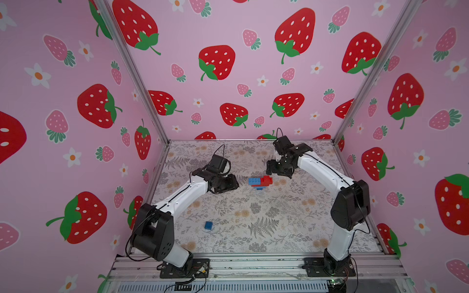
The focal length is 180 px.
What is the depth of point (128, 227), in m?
0.868
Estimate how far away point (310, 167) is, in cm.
59.1
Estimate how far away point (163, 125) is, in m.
1.166
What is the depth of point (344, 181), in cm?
51.4
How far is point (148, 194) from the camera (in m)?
1.022
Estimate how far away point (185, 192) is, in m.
0.529
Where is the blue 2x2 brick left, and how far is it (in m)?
(208, 225), 0.858 m
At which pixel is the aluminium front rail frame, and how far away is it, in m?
(309, 272), 0.739 m
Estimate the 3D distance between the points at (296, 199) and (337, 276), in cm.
35.9
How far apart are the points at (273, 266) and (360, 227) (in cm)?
46.4
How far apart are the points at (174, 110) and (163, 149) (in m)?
0.314
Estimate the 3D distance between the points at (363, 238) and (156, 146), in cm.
127.5
